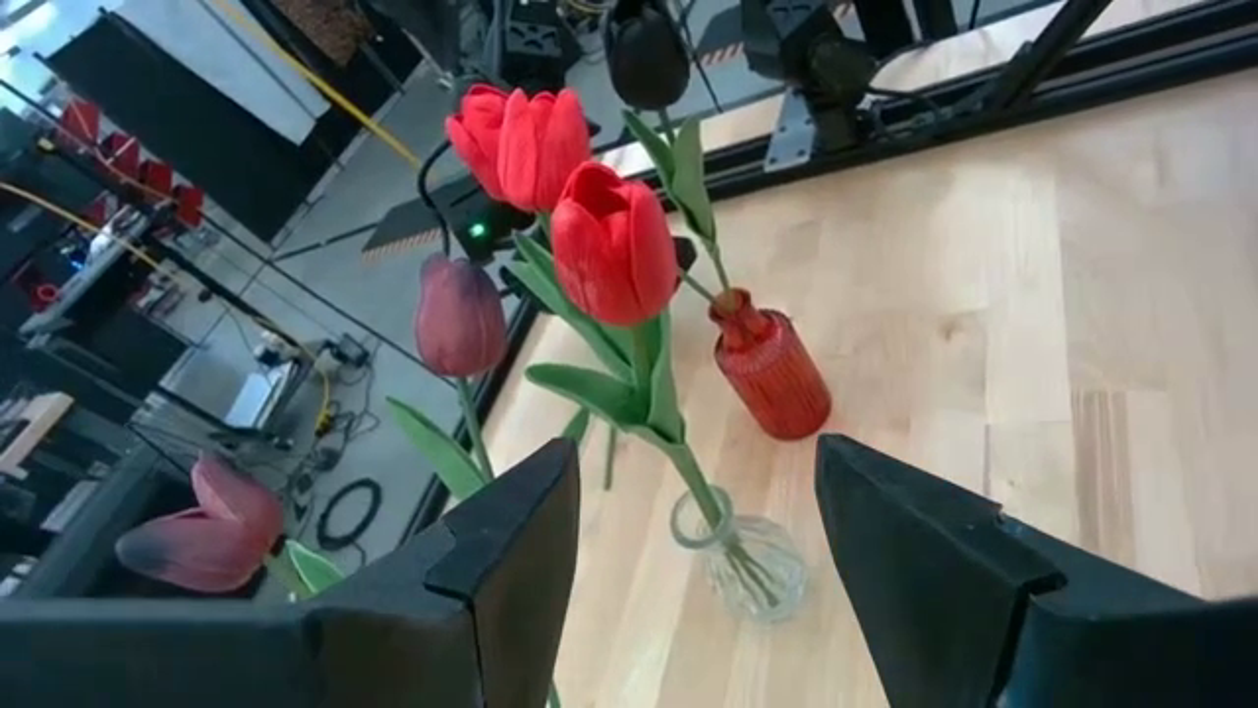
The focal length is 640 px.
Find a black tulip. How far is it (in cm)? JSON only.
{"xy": [649, 59], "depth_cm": 25.4}
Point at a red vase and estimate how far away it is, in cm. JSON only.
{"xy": [767, 364], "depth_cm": 42.6}
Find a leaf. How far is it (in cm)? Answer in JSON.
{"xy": [460, 474], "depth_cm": 25.0}
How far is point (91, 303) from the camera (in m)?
2.41
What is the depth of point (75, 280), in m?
2.36
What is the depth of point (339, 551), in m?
2.23
